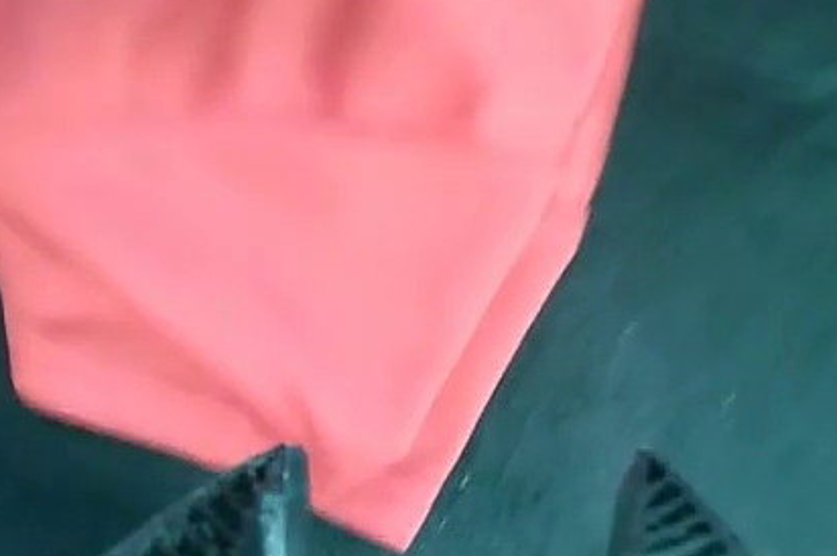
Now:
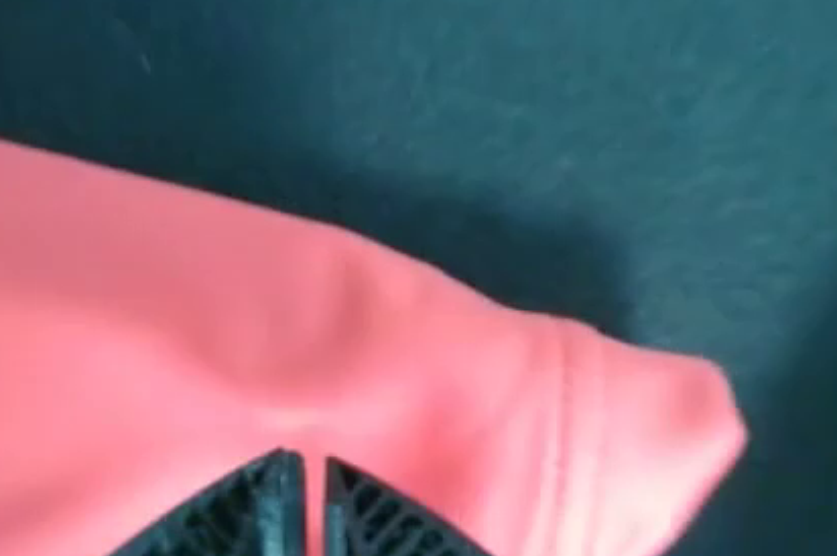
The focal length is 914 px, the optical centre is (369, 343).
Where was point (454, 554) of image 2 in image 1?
on the gripper
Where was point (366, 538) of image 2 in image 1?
on the gripper
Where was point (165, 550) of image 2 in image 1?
on the gripper
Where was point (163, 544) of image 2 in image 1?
on the gripper
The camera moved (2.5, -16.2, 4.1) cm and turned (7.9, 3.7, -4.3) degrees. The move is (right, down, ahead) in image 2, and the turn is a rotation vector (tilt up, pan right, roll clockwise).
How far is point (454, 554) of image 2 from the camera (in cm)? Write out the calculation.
Same point in image 1: it moves with the camera, so can't triangulate
Depth by eye ≈ 10.6 cm
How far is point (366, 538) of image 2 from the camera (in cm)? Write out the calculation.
Same point in image 1: it moves with the camera, so can't triangulate
Depth by eye ≈ 11.2 cm
